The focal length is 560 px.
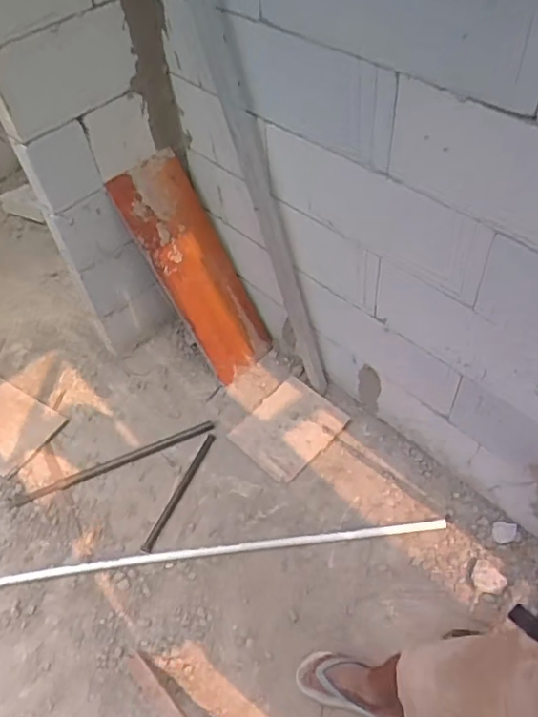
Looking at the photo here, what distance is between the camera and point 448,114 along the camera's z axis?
93.4 centimetres

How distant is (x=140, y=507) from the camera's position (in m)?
1.534

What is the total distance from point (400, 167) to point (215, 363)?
34.57 inches

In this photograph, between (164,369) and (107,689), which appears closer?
(107,689)

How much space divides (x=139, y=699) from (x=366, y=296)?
1.059 meters

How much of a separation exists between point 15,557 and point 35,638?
22.9cm

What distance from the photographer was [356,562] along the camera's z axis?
4.574ft

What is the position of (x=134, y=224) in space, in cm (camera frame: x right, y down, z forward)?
(-35.9, -35.9, 150.0)

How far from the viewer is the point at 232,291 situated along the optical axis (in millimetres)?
1677

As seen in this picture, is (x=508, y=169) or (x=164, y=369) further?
(x=164, y=369)

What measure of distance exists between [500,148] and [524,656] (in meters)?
0.729

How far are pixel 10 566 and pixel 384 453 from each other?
3.428 feet

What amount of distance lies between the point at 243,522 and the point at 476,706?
34.48 inches

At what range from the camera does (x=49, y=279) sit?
82.82 inches

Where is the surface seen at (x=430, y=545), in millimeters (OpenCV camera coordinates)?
(409, 475, 1420)

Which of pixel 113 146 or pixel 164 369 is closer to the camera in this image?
pixel 113 146

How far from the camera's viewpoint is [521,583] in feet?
4.452

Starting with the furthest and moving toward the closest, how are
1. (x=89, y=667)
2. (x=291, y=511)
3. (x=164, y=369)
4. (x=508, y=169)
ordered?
(x=164, y=369) → (x=291, y=511) → (x=89, y=667) → (x=508, y=169)

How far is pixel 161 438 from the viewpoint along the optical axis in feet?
5.535

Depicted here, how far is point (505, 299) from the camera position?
1.071 meters

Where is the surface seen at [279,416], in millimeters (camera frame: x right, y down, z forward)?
(33, 171, 1664)

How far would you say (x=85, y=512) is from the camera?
1530 millimetres

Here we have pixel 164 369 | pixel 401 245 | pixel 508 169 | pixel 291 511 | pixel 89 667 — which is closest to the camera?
pixel 508 169
